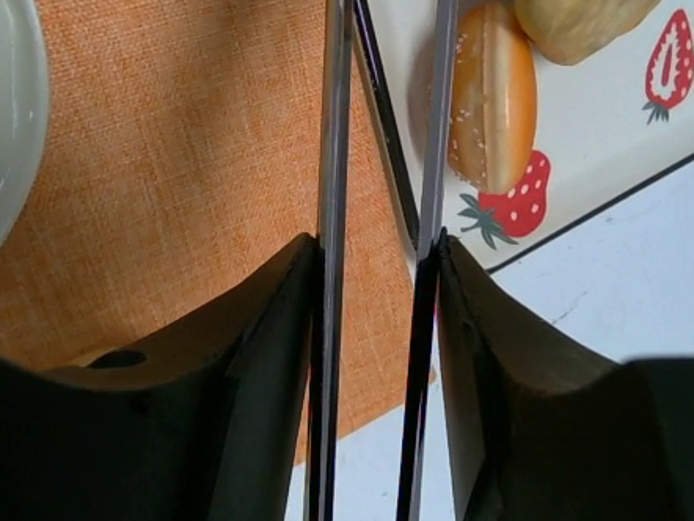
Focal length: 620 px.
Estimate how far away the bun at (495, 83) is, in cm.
26.7
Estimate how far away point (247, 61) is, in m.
0.235
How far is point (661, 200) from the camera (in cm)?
41.4
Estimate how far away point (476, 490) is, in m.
0.075
